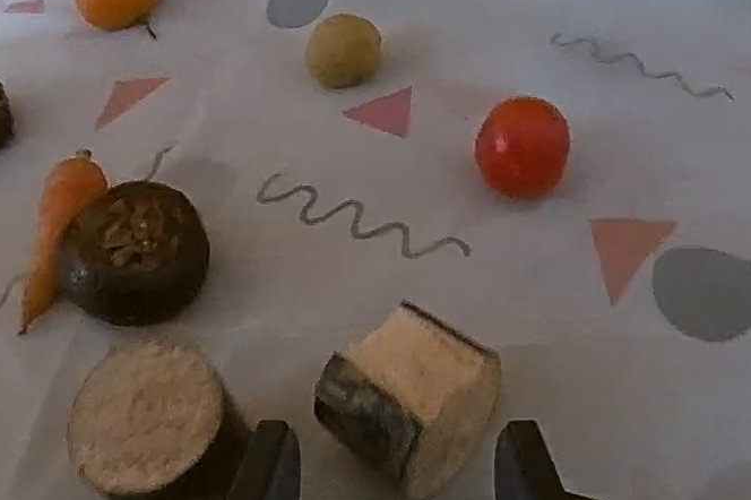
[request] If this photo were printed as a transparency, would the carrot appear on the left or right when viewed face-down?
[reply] right
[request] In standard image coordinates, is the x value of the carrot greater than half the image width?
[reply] no
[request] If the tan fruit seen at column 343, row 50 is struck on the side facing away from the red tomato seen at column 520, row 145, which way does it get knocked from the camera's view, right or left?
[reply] right
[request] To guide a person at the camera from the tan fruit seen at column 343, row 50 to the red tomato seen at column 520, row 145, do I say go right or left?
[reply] right
